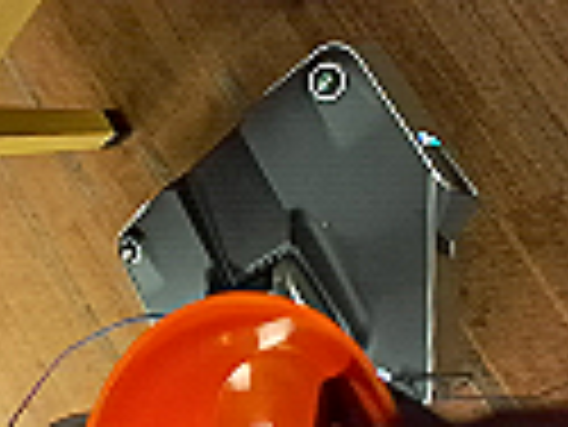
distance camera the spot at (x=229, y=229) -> 75 cm or so.
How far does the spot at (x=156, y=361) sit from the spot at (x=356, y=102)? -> Around 51 cm.
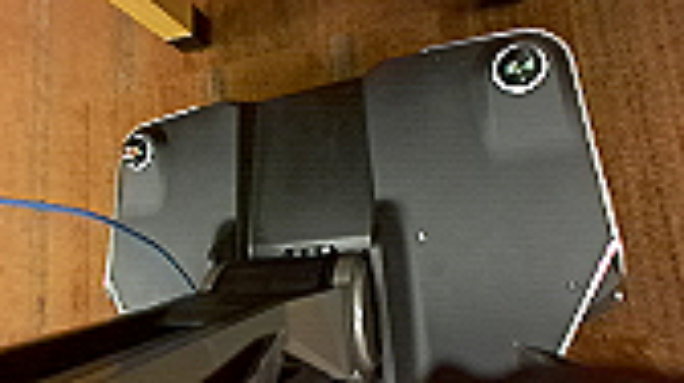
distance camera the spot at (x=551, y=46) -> 40 cm or so.
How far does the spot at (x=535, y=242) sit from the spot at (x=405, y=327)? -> Around 15 cm.
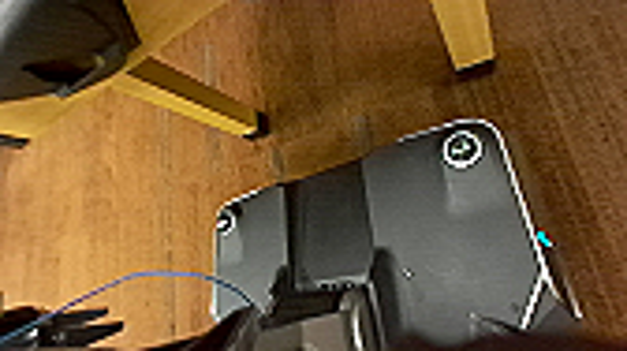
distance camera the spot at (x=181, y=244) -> 133 cm or so.
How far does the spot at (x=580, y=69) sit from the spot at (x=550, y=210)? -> Around 30 cm.
